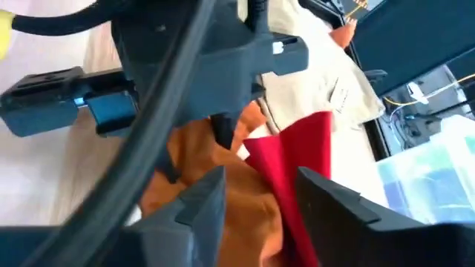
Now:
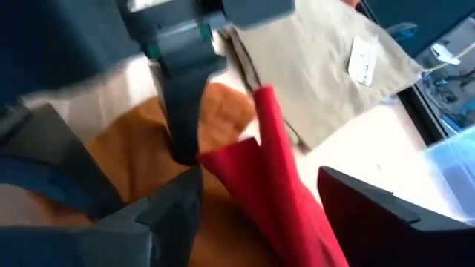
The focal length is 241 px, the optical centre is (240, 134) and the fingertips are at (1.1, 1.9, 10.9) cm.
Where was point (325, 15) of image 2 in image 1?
[321, 55]
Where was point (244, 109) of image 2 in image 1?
[256, 116]
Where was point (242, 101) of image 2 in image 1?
[255, 111]
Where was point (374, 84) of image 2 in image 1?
[347, 113]
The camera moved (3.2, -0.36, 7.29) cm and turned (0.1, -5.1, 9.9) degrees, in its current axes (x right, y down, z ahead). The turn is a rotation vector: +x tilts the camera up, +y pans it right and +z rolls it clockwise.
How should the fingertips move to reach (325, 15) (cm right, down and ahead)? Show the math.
In image 1: (321, 55)
Lens distortion: small
Without the rotation = (321, 55) rotated by (-0.1, 5.1, -9.9) degrees = (330, 38)
Parallax in y = 38 - 15 = 23 px
Pixels from centre = 38 - 134 = -96 px
Depth = (focal length · move down - pixels from centre · move ahead) / parallax = (241 · (-0.36) - (-96) · 7.29) / 23 = (-86.76 - (-699.84)) / 23 = 613.08 / 23 = 26.7 cm
Right of the camera ≈ 9.5 cm
Down from the camera ≈ -13.4 cm
From the fingertips = (right, down, depth) - fingertips = (9.5, -13.4, 26.7) - (1.1, 1.9, 10.9) = (8.4, -15.3, 15.8) cm
Between the fingers? no
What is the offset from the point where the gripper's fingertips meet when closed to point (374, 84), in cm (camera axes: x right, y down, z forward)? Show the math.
In image 1: (347, 113)
Lens distortion: small
Without the rotation = (347, 113) rotated by (-0.1, 5.1, -9.9) degrees = (368, 92)
Parallax in y = 92 - 84 = 8 px, too small to triangulate
Estimated depth ≈ 27.8 cm
Right of the camera = (x - centre x) · depth / focal length = (374 - 240) · 27.8 / 241 = 15.5 cm
Down from the camera = (y - centre y) · depth / focal length = (84 - 134) · 27.8 / 241 = -5.8 cm
From the fingertips = (right, down, depth) - fingertips = (15.5, -5.8, 27.8) - (1.1, 1.9, 10.9) = (14.4, -7.7, 16.9) cm
Between the fingers? no
